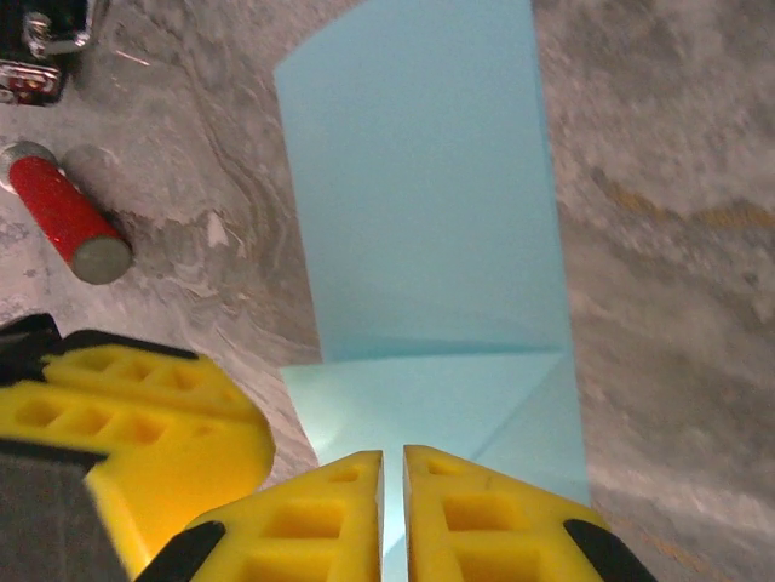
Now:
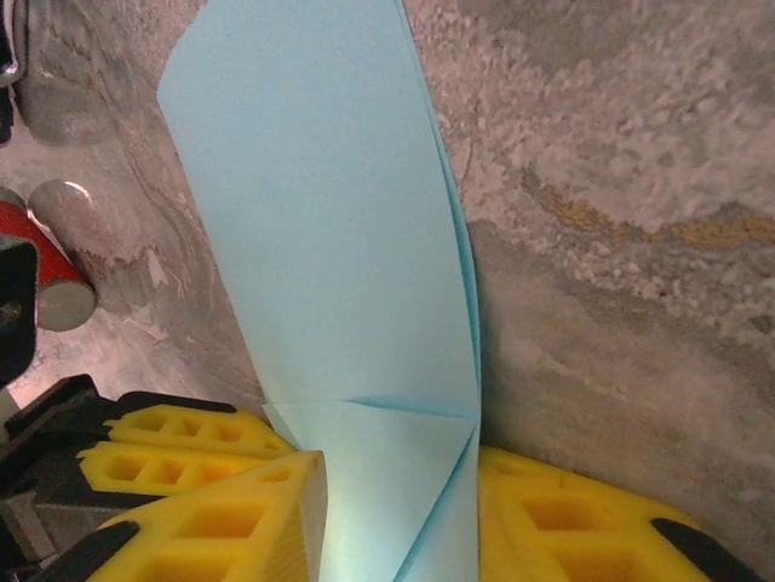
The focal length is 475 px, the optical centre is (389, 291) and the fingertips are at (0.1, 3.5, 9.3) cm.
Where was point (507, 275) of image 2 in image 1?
[572, 244]
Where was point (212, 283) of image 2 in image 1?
[281, 245]
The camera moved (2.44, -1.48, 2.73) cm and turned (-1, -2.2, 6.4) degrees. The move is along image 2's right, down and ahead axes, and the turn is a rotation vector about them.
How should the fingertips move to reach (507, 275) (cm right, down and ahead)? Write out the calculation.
Match in image 1: (572, 244)
Lens distortion: small
With the camera's turn undone = (572, 244) rotated by (1, 2.2, -6.4) degrees = (587, 213)
Shift in x = 587 - 507 = 80 px
Pixels from centre = 587 - 389 = 198 px
Depth = (focal length * move right - pixels from centre * move ahead) / shift = (475 * 2.44 - 198 * 2.73) / 80 = (1159 - 540.54) / 80 = 618.46 / 80 = 7.7 cm
Right of the camera = (x - centre x) * depth / focal length = (507 - 389) * 7.7 / 475 = 1.9 cm
Down from the camera = (y - centre y) * depth / focal length = (275 - 291) * 7.7 / 475 = -0.3 cm
From the fingertips = (right, down, depth) - fingertips = (1.9, -0.3, 7.7) - (0.1, 3.5, 9.3) = (1.8, -3.8, -1.6) cm
Between the fingers? no
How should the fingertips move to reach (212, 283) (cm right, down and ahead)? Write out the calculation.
Match in image 1: (281, 245)
Lens distortion: small
With the camera's turn undone = (281, 245) rotated by (1, 2.2, -6.4) degrees = (295, 248)
Shift in x = 295 - 212 = 83 px
Pixels from centre = 295 - 389 = -94 px
Depth = (focal length * move right - pixels from centre * move ahead) / shift = (475 * 2.44 - (-94) * 2.73) / 83 = (1159 - (-256.62)) / 83 = 1415.62 / 83 = 17.1 cm
Right of the camera = (x - centre x) * depth / focal length = (212 - 389) * 17.1 / 475 = -6.4 cm
Down from the camera = (y - centre y) * depth / focal length = (283 - 291) * 17.1 / 475 = -0.3 cm
From the fingertips = (right, down, depth) - fingertips = (-6.4, -0.3, 17.1) - (0.1, 3.5, 9.3) = (-6.5, -3.8, 7.8) cm
Between the fingers? no
